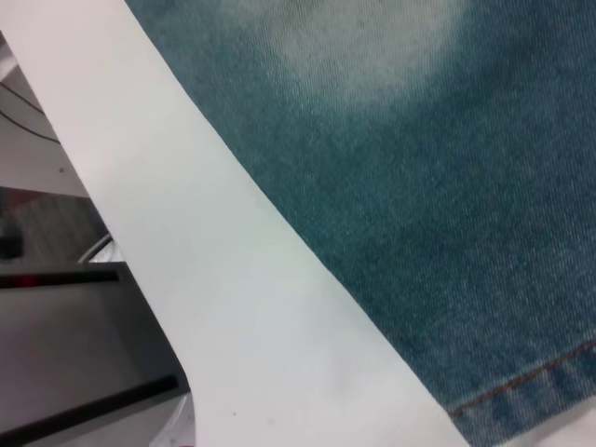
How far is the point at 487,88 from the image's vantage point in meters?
0.205

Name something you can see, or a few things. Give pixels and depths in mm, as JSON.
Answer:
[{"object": "hem", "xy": [531, 382], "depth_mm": 196}]

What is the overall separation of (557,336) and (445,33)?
4.56 inches

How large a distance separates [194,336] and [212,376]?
19 mm

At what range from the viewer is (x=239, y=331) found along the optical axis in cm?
24.2

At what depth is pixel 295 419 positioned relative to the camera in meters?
0.231

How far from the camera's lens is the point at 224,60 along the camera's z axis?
0.810 feet

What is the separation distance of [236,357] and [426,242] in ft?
0.315

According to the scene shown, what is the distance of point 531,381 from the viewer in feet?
0.644

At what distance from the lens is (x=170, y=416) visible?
59.8cm

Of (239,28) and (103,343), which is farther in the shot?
(103,343)

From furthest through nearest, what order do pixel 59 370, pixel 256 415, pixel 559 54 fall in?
pixel 59 370 → pixel 256 415 → pixel 559 54

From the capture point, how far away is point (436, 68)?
212 mm

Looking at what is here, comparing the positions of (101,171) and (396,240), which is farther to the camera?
(101,171)

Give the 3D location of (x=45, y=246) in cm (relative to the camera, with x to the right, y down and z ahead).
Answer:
(-58.3, 4.8, 128.0)

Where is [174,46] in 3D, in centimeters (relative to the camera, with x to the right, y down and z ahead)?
(-5.9, -8.1, 25.7)

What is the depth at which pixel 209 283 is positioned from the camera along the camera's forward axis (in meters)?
0.249

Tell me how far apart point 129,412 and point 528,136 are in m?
0.467
